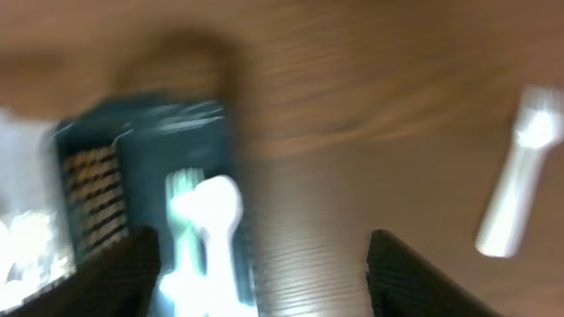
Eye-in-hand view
### Report the distance the white plastic utensil @ (x=544, y=114) lies ahead of the fingertips along the gripper's heading.
A. 136 mm B. 223 mm C. 600 mm D. 365 mm
B

### Can you see if the white plastic utensil @ (x=544, y=114) is left of the fingertips?
A. No B. Yes
A

